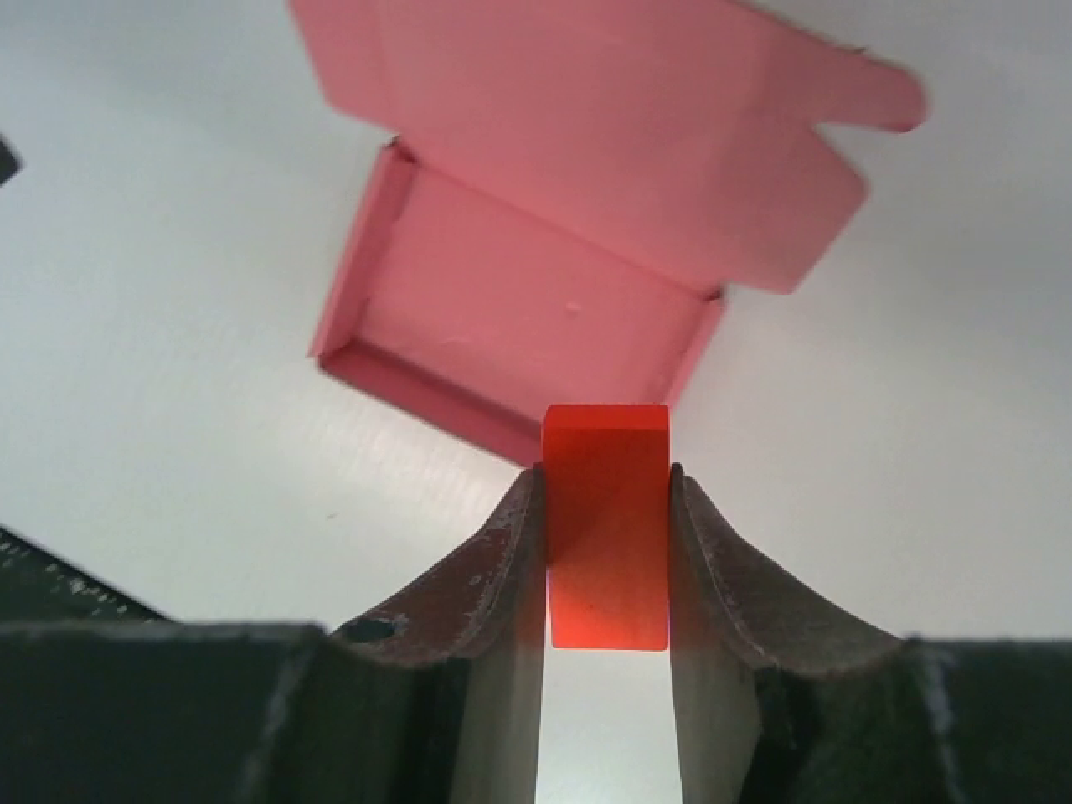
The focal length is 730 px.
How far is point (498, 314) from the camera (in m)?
0.271
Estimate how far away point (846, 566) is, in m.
0.276
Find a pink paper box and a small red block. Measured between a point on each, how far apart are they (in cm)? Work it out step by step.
Pink paper box: at (610, 175), depth ≈ 21.2 cm
Small red block: at (605, 439), depth ≈ 13.6 cm
Difference across the image ≈ 7.4 cm
Depth difference = 21.2 - 13.6 = 7.6 cm
Total distance = √(difference across the image² + depth difference²) = √(7.4² + 7.6²) = 10.6 cm
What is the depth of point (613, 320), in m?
0.266
